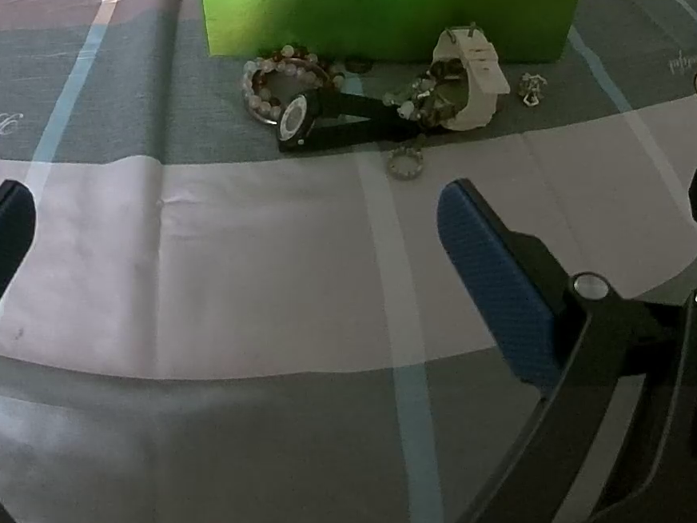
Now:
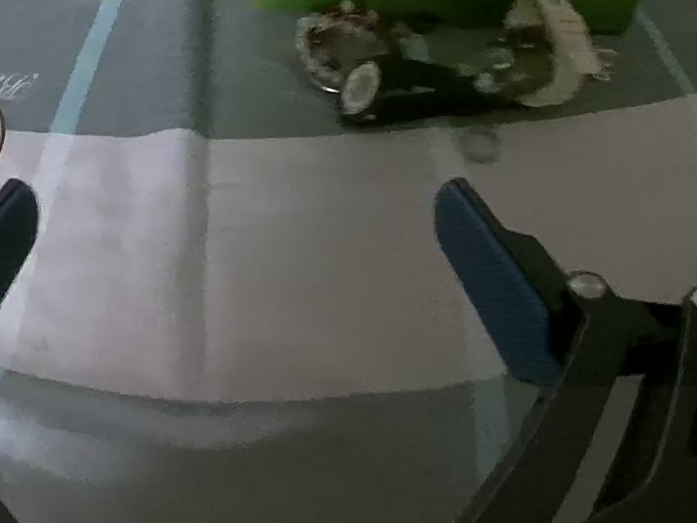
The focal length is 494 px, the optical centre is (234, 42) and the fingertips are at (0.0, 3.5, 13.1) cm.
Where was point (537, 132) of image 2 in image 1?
[462, 152]
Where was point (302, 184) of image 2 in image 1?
[246, 200]
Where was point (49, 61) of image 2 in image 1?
[33, 103]
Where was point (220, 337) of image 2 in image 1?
[171, 328]
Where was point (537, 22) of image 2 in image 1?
[456, 54]
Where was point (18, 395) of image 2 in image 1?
out of view
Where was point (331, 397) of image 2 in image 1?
[267, 377]
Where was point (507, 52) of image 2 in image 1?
[429, 82]
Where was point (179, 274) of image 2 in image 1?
[137, 275]
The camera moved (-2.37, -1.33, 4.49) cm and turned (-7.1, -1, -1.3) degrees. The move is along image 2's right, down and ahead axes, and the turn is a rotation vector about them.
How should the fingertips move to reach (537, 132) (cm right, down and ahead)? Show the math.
Same point in image 1: (462, 152)
Lens distortion: too large to triangulate
Estimated depth ≈ 23.2 cm
Right of the camera ≈ 16.8 cm
Down from the camera ≈ 5.0 cm
From the fingertips = (right, down, depth) - fingertips = (16.8, 5.0, 23.2) - (0.0, 3.5, 13.1) = (16.8, 1.5, 10.1) cm
Would closing now pinch that exact spot? no
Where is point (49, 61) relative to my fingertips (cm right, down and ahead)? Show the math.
Same point in image 1: (33, 103)
Lens distortion: too large to triangulate
Estimated depth ≈ 30.3 cm
Right of the camera ≈ -11.9 cm
Down from the camera ≈ 1.3 cm
From the fingertips = (right, down, depth) - fingertips = (-11.9, 1.3, 30.3) - (0.0, 3.5, 13.1) = (-11.9, -2.2, 17.2) cm
Would closing now pinch that exact spot? no
